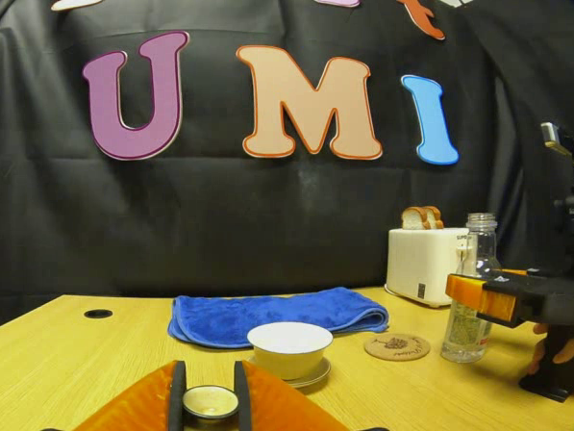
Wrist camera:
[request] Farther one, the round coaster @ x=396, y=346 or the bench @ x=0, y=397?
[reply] the round coaster
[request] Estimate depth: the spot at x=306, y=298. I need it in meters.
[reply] about 0.524 meters
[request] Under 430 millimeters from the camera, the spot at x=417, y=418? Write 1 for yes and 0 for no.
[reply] 1
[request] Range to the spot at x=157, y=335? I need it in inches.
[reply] about 15.4 inches
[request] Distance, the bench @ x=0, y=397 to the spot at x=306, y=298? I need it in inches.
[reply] about 18.9 inches
